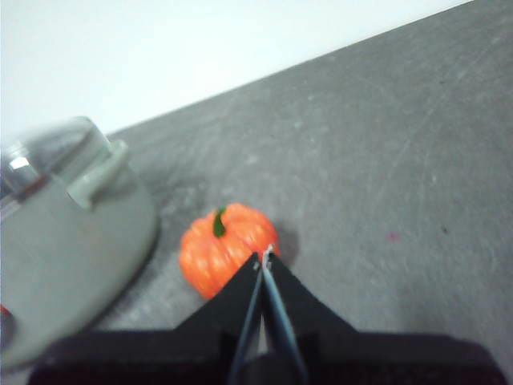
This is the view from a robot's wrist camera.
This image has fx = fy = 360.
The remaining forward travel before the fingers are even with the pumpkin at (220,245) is 13.2 centimeters.
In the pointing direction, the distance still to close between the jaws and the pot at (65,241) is 14.7 centimeters.
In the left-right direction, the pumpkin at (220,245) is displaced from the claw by 3.2 centimeters to the left.
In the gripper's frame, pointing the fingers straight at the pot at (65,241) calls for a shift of 16.1 centimeters to the left and 7.4 centimeters down.
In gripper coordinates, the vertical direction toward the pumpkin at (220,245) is down.
